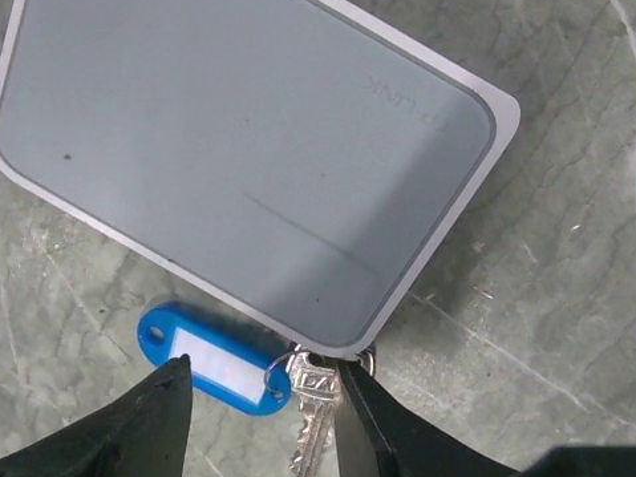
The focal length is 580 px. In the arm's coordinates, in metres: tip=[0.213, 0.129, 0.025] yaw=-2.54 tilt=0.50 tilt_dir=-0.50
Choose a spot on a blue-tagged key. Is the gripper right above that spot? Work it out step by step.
Blue-tagged key: pixel (239, 376)
Where the gripper would land: (280, 340)
Gap right in the image ≈ -0.011 m
Gap up in the image ≈ -0.011 m
Image right, in the arm's axes = (cos(yaw), sin(yaw)) = (cos(-2.54), sin(-2.54)) = (-0.824, -0.566)
Image up, in the arm's axes = (-sin(yaw), cos(yaw)) = (0.566, -0.824)
Move = gap right · image right + gap up · image up = -0.011 · (-0.824, -0.566) + (-0.011) · (0.566, -0.824) = (0.003, 0.015) m
Goal = tip + move = (0.213, 0.129) + (0.003, 0.015) = (0.216, 0.144) m
Distance to move = √(0.003² + 0.015²) = 0.015 m
Lined up (within 0.02 m)? 0.015 < 0.02, so yes
